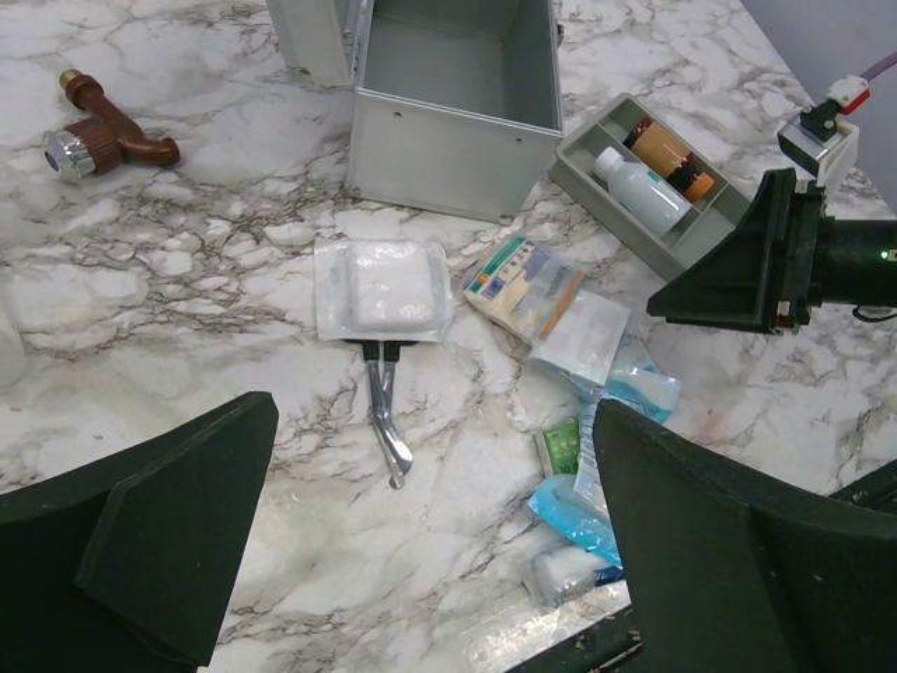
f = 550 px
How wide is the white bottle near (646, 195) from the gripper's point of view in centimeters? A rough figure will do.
4 centimetres

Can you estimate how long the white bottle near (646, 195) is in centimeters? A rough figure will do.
10 centimetres

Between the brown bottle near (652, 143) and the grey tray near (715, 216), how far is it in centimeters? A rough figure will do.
11 centimetres

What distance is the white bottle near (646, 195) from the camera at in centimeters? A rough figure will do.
53 centimetres

